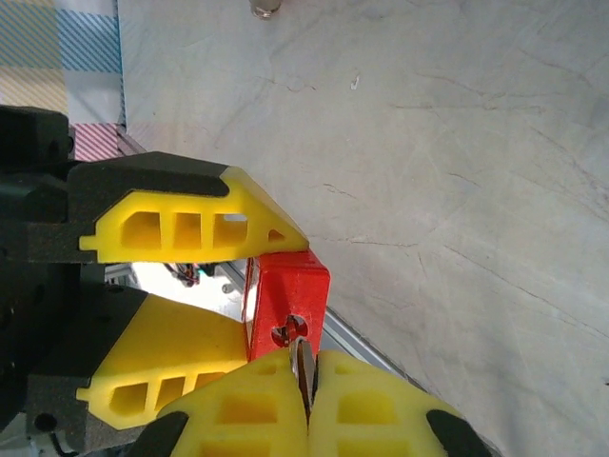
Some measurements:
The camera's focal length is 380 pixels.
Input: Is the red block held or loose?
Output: Held between gripper fingers
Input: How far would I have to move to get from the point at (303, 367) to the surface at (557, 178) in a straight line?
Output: 14.0 cm
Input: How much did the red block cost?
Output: The photo can't show what the red block cost.
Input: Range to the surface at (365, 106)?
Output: 22.7 cm
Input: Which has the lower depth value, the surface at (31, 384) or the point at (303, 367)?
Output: the point at (303, 367)
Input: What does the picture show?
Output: A black and yellow robot gripper holds a red block while a second pair of yellow fingers brings a thin metal piece up to it, above a pale marbled surface.
